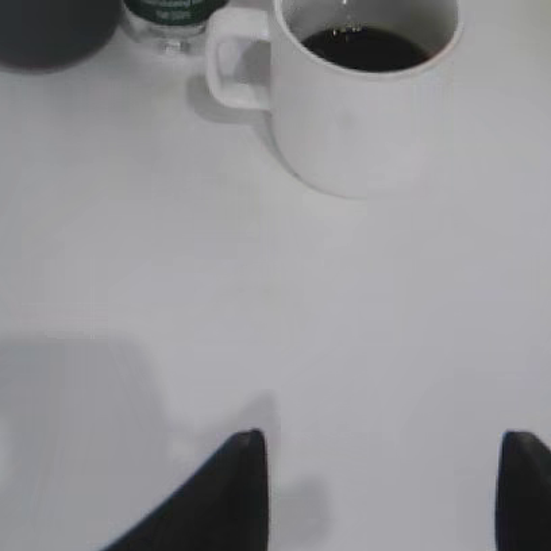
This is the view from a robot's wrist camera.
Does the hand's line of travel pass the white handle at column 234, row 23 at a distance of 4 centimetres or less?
no

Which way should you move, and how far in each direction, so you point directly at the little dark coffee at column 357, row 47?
Jog 0.9 centimetres to the left and 7.1 centimetres up.

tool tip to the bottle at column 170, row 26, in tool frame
Estimate: 10.7 centimetres to the left, 8.1 centimetres up and 27.6 centimetres forward.

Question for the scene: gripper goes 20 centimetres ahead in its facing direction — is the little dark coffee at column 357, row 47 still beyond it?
yes

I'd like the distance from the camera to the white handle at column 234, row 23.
Close to 29.2 centimetres.

